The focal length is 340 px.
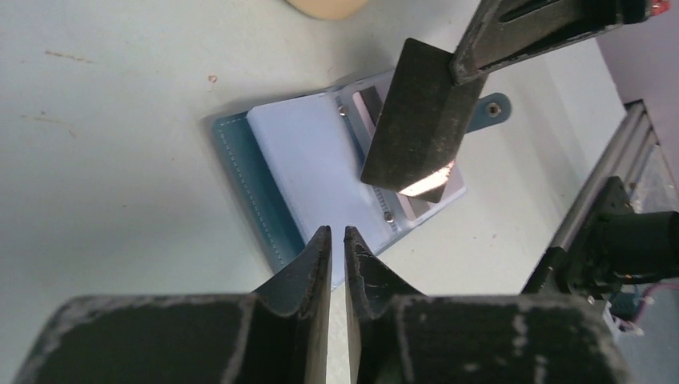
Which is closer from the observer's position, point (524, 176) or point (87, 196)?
point (87, 196)

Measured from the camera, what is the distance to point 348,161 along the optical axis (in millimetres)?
202

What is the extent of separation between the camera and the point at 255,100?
0.184 metres

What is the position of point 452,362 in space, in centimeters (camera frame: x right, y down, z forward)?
(1.0, 1.5, 3.0)

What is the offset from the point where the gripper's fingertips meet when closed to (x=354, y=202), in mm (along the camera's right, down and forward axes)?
(9, -12, 48)

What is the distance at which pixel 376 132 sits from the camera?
0.198 m

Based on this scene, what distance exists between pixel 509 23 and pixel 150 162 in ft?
0.626

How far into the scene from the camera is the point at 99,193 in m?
0.140

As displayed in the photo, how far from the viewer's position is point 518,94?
33.5cm

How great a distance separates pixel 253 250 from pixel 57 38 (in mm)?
122

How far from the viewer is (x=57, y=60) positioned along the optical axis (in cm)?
14.0

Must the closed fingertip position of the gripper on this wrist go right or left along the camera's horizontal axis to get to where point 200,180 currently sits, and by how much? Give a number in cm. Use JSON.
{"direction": "left", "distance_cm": 6.5}

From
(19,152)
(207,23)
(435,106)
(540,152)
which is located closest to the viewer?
(19,152)

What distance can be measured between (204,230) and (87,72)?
8.3cm

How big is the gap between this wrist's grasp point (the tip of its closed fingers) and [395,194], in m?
0.073

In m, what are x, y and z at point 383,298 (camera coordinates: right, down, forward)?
(0.009, 0.023, 0.074)

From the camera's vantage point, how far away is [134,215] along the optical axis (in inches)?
5.74

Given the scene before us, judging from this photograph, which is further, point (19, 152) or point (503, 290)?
point (503, 290)

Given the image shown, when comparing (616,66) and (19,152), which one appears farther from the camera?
(616,66)

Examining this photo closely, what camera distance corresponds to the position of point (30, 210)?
128 mm

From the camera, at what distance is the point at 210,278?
0.158m

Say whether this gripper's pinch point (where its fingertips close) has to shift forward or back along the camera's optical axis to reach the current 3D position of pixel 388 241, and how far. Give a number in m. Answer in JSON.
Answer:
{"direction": "forward", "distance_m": 0.061}

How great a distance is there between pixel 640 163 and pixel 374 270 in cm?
56.8

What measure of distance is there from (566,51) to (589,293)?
28.3cm

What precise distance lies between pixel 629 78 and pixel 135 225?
68.6 cm

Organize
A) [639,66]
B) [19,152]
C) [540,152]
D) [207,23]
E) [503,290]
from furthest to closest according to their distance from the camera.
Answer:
[639,66]
[540,152]
[503,290]
[207,23]
[19,152]

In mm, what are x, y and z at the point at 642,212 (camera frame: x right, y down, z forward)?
(398, 25, 450)
